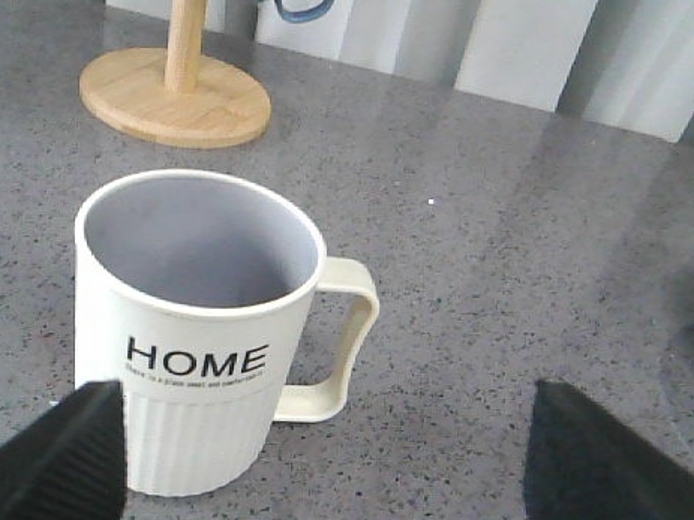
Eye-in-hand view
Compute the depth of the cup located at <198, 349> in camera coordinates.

22.1 centimetres

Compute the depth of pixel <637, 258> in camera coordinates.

49.4 centimetres

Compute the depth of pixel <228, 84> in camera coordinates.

53.3 centimetres

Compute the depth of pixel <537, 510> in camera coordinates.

11.4 centimetres

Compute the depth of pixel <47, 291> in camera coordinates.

34.0 centimetres

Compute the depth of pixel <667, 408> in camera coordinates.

37.9 centimetres

